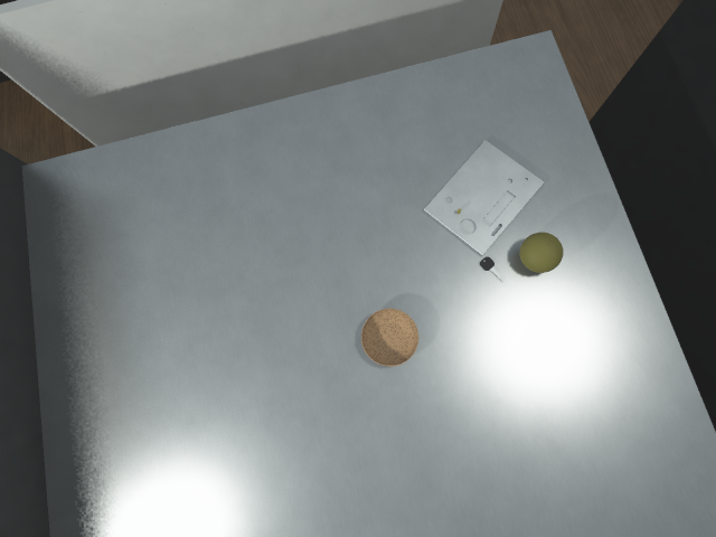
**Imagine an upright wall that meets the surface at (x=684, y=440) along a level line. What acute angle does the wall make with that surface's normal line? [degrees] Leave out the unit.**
0

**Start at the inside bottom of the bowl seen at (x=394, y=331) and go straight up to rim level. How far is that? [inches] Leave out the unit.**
0.9

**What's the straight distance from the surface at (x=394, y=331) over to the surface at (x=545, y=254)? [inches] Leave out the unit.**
10.7

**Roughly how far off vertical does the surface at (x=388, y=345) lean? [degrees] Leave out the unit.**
90

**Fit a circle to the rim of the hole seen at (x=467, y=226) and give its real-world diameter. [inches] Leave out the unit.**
1.1

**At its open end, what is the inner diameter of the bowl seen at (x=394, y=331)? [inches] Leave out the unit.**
3.6

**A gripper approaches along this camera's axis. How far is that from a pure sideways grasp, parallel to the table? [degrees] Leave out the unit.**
76

